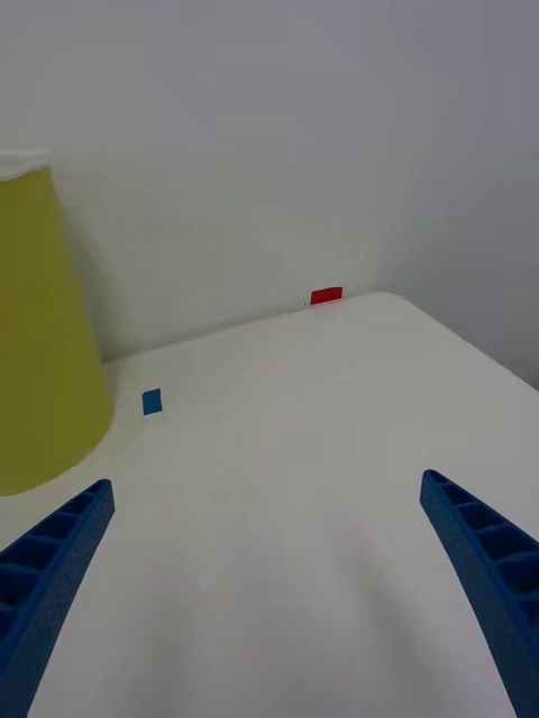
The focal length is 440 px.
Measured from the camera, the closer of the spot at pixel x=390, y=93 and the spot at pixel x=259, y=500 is the spot at pixel x=259, y=500.
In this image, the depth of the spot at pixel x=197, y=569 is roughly 285 millimetres.
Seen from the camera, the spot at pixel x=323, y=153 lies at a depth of 472 millimetres.
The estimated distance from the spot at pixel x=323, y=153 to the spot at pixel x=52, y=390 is 361 millimetres.
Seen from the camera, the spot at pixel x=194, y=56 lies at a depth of 387 millimetres.
